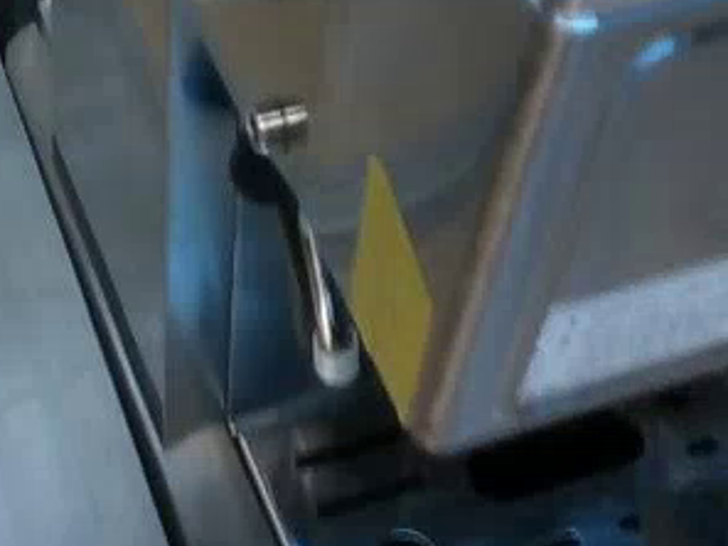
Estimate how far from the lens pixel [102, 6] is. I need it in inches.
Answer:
14 inches
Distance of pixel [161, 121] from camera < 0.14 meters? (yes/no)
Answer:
no
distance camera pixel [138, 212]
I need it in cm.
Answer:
38 centimeters
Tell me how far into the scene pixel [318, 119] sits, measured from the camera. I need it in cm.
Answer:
24 centimeters
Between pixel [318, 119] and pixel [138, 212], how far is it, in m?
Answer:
0.15 meters
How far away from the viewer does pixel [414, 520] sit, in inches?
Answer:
16 inches
